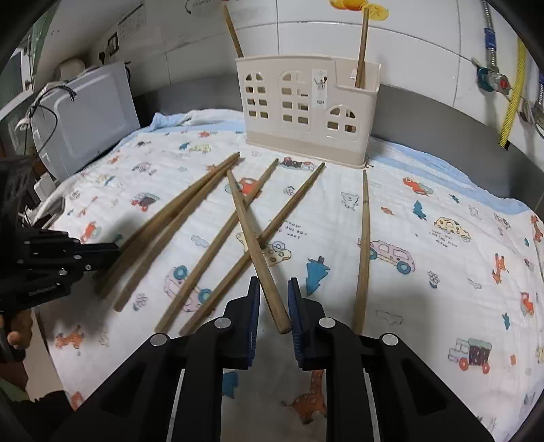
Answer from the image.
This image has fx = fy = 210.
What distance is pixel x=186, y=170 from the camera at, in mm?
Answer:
It's 273 mm away.
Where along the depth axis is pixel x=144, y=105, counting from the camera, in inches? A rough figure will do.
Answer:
It's roughly 19 in from the lens.
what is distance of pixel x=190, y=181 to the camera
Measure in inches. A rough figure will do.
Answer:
Depth: 10 in.
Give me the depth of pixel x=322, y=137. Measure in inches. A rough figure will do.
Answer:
Somewhere near 10 in.
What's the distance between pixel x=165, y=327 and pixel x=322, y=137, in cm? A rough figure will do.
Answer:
Around 27 cm, point to point.
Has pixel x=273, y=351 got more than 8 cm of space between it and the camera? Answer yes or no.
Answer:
yes
